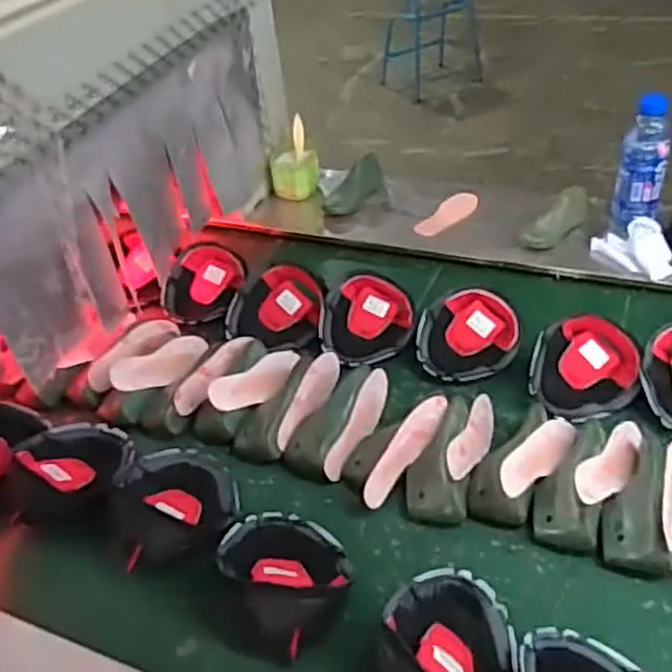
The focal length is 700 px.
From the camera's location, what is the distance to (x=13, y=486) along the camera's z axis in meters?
0.861

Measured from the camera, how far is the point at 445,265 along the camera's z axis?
1207 millimetres

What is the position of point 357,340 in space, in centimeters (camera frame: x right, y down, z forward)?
(3.1, 0.6, 104.2)

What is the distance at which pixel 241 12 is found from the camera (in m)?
1.205

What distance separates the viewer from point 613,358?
36.84 inches

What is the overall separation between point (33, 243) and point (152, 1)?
15.79 inches

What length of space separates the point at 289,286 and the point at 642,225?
0.584 metres

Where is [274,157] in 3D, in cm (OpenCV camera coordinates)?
(-11.9, -34.9, 137.3)

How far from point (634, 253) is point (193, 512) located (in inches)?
30.85

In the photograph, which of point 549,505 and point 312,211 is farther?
point 312,211

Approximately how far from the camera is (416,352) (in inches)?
39.04

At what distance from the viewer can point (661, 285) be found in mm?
1087

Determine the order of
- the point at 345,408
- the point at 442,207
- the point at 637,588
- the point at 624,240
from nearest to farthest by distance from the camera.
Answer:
the point at 637,588 < the point at 345,408 < the point at 624,240 < the point at 442,207

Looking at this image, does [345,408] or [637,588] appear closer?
[637,588]

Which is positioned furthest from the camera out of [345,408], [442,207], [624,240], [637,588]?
[442,207]

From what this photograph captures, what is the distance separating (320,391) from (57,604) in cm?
40.2

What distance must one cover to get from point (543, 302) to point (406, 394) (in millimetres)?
315

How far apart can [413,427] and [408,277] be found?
42.5cm

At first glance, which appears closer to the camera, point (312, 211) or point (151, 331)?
point (151, 331)

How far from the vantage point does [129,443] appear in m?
0.932

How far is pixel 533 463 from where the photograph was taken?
0.806 meters

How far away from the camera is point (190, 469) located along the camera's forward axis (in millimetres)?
878

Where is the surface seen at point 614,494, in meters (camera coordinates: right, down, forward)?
(0.312, 0.177, 0.786)
